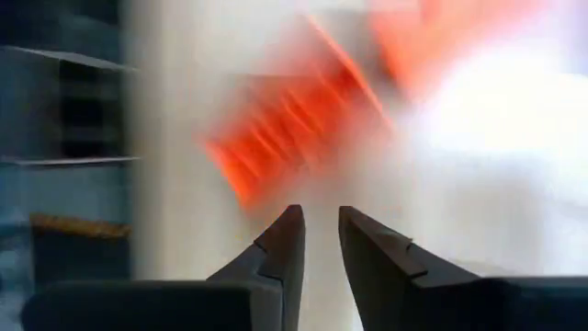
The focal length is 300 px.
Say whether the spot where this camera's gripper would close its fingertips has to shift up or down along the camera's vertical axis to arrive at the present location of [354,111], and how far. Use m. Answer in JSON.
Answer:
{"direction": "up", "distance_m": 0.042}

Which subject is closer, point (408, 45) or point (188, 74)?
point (408, 45)

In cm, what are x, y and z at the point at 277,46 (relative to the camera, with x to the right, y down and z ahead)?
(-0.9, -5.5, 13.6)

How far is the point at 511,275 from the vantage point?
0.12 meters

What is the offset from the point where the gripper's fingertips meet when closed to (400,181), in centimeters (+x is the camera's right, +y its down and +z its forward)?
(3.3, -1.2, 1.7)

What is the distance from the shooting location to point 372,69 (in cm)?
12.5

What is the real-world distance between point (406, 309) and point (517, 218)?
84 mm

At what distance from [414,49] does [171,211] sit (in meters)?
0.14

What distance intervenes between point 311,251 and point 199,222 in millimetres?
62

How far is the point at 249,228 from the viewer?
15.0cm

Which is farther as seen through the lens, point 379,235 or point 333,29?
point 333,29

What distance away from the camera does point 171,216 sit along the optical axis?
16.3 cm

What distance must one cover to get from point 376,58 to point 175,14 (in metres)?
0.10

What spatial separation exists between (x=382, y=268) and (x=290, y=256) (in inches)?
0.89

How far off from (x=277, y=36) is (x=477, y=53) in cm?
8.3

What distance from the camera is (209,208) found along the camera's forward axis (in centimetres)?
15.5

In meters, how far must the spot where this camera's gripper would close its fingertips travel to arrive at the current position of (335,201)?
0.03

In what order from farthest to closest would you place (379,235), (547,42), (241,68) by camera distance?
(241,68)
(547,42)
(379,235)

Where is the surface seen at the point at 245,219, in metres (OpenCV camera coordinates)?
(-0.026, 0.026, 0.150)

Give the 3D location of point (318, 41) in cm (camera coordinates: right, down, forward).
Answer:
(0.9, -5.5, 13.0)

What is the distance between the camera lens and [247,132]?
14.4 centimetres

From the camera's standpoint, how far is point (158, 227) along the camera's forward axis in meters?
0.17

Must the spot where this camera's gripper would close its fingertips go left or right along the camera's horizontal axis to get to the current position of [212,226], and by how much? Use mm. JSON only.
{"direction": "left", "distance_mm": 55}

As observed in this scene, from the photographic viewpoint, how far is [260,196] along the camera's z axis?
0.15m

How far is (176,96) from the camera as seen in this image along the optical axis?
6.09 inches

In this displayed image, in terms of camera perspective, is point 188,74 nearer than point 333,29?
No

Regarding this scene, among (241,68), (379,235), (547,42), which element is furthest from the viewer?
(241,68)
